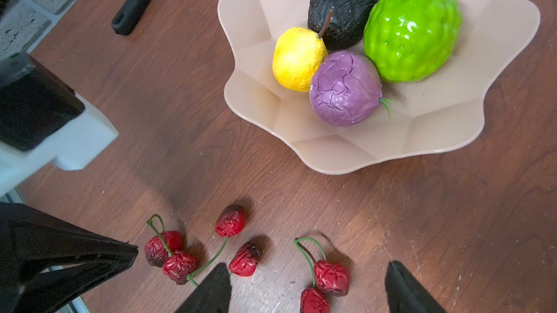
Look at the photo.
Should the hand be moved left or right to match up with the fruit bowl at (347, 158)? Right
What is the depth gap between the gripper fingertips and the fruit bowl at (347, 158), along the approach direction only (cm)? ~8.9 centimetres
how far up or down should you move the gripper, in its own frame, to line up on the fruit bowl at (347, 158) (cm)? Up 0.1 centimetres
